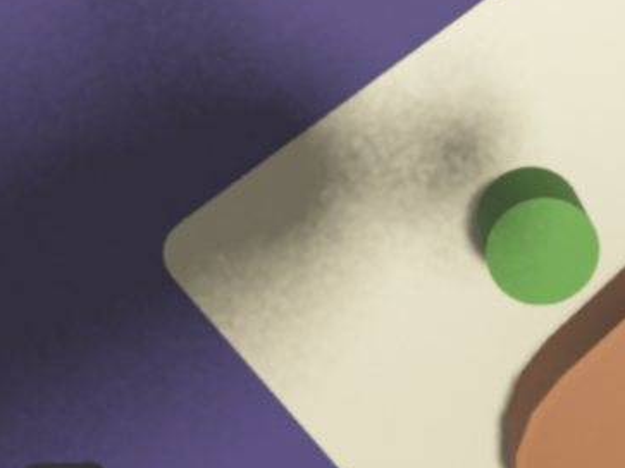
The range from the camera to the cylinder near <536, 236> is 11.4 inches.
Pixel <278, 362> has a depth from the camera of 13.3 inches.
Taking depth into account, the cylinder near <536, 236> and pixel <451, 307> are 1.8 inches apart.
